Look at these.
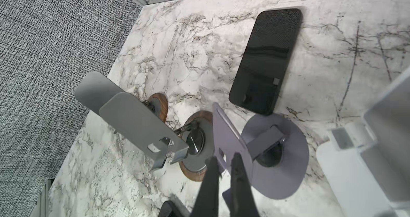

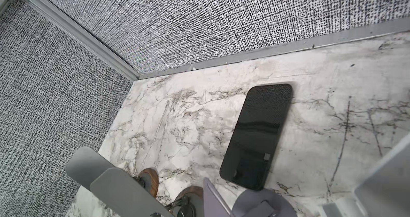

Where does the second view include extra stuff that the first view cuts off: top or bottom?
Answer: Top
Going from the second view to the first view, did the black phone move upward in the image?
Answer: Yes
